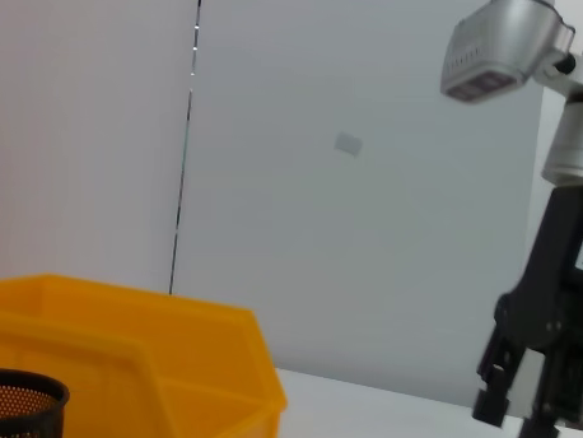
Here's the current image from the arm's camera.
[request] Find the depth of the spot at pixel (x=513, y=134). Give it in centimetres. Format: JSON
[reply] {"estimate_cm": 81.9}
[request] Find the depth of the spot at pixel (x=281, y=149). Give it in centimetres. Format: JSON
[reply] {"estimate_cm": 88.1}
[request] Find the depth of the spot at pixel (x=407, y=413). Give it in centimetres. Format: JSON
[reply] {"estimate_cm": 74.7}
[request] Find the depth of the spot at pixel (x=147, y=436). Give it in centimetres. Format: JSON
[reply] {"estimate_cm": 43.0}
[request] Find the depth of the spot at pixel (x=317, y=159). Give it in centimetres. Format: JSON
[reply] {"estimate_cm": 87.1}
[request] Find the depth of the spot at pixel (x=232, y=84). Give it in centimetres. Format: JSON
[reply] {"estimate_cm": 89.3}
